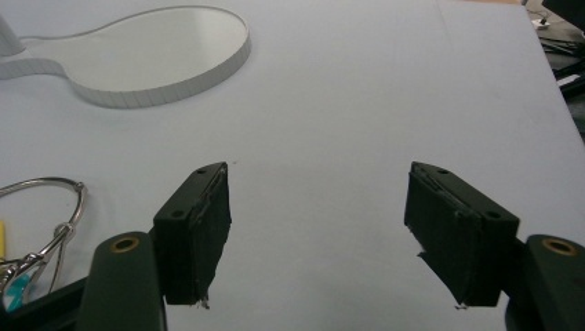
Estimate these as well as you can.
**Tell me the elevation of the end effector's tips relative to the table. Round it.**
Approx. 0.06 m

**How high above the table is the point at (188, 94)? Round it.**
Approx. 0.00 m

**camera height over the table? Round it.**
Approx. 0.15 m

